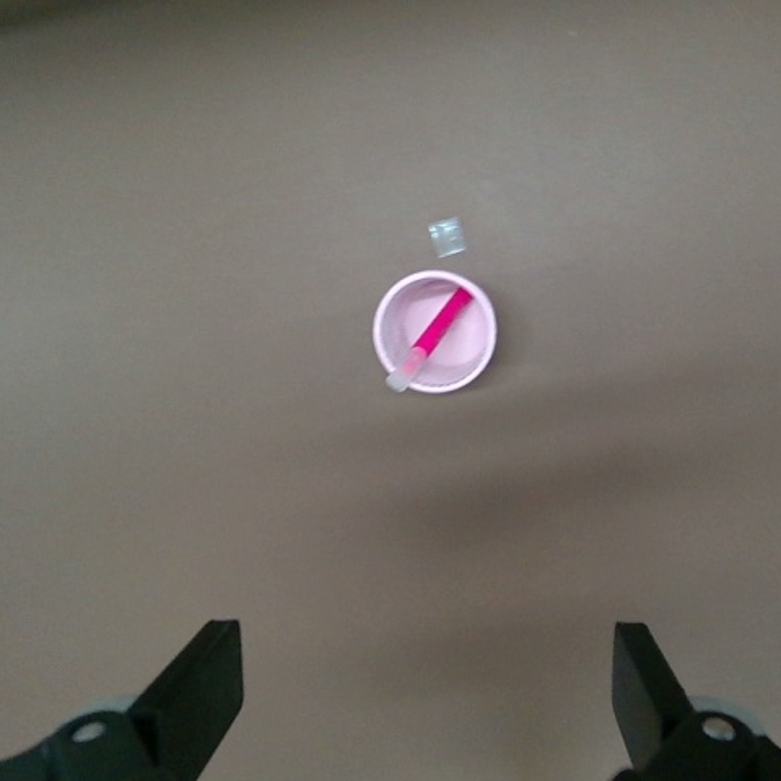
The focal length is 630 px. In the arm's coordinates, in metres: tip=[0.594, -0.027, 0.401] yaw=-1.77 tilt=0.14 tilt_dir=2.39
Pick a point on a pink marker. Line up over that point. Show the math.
Pink marker: at (433, 339)
Spot straight below the gripper: (493, 371)
Gap right in the picture ≈ -0.045 m
Gap up in the picture ≈ 0.036 m
Picture right, in the arm's axes = (cos(yaw), sin(yaw)) = (cos(-1.77), sin(-1.77)) = (-0.198, -0.980)
Picture up, in the arm's axes = (-sin(yaw), cos(yaw)) = (0.980, -0.198)
Move = gap right × picture right + gap up × picture up = -0.045 × (-0.198, -0.980) + 0.036 × (0.980, -0.198) = (0.044, 0.037) m
Target = tip + move = (0.594, -0.027) + (0.044, 0.037) = (0.638, 0.010) m
Length of the move = √(0.044² + 0.037²) = 0.057 m
Already lined up (within 0.02 m)? 0.057 ≥ 0.02, so no
